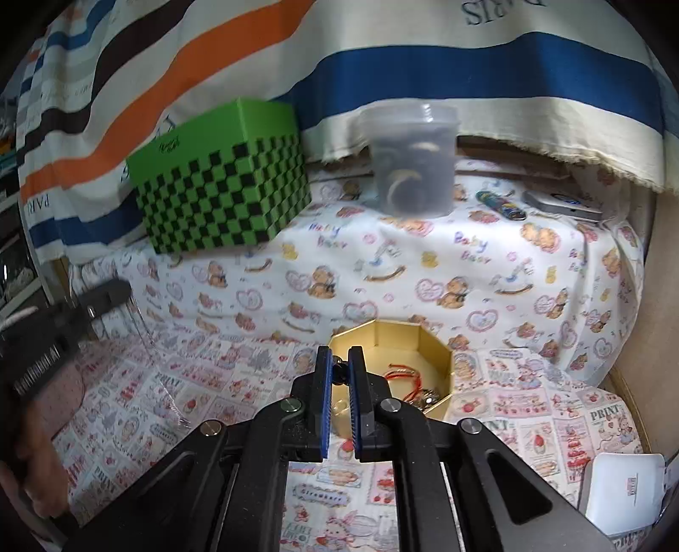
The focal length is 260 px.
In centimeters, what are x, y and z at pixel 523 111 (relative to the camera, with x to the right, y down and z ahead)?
(17.7, -16.9, 16.0)

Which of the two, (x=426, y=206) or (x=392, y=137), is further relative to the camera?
(x=426, y=206)

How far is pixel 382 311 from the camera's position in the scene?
26.3 centimetres

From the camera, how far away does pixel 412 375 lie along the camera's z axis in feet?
0.79

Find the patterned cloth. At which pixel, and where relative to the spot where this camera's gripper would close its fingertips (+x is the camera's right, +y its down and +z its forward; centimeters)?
(531, 408), offset (18.1, 8.0, 4.9)

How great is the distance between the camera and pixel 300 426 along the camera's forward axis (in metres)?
0.07

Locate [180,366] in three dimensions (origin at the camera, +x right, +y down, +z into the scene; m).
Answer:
(-0.209, 0.105, 0.283)

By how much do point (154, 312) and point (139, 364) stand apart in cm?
10.1

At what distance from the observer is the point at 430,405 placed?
0.20m

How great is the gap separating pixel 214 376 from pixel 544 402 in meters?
0.36

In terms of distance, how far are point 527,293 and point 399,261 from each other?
0.448ft

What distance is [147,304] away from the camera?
35.6 centimetres

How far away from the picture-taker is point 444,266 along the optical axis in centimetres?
22.2

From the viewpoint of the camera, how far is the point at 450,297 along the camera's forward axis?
23.9 cm

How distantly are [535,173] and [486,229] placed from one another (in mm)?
166

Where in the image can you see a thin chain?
[147,336]

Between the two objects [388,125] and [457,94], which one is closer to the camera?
[388,125]

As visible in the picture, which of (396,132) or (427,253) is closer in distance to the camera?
(396,132)

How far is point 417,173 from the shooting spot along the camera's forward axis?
20.2 centimetres
